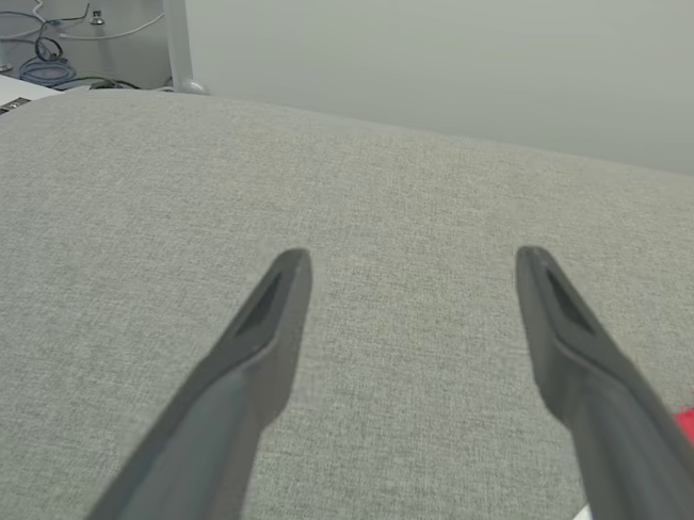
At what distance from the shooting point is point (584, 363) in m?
0.07

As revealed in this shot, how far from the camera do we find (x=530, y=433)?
8.58 inches

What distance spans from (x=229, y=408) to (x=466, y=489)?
0.16 m

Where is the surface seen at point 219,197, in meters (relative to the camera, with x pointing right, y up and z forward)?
(-0.077, 0.039, 0.322)

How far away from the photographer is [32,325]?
0.808 ft

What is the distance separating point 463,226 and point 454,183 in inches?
1.94

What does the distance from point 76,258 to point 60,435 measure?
0.10 metres

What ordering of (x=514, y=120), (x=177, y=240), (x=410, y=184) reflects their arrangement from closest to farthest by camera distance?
(x=177, y=240), (x=410, y=184), (x=514, y=120)

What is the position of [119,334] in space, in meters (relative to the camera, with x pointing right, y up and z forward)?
(-0.102, -0.033, 0.245)

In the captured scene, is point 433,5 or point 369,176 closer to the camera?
point 369,176

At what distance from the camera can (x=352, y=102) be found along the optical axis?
0.67 meters

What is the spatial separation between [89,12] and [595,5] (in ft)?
4.91

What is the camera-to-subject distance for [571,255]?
30.2 cm

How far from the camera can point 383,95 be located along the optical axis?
0.66 m

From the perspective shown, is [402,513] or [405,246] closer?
[402,513]

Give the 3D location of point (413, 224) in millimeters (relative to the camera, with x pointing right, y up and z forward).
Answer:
(40, 22, 314)

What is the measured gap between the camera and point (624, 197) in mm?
363

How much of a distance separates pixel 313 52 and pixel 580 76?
1.064 ft

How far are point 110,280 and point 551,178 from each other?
0.30 m

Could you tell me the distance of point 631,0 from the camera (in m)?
0.52

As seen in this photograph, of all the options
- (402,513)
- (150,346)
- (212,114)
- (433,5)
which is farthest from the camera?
(433,5)

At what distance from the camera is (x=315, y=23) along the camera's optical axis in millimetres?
614

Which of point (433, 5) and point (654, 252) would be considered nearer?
point (654, 252)
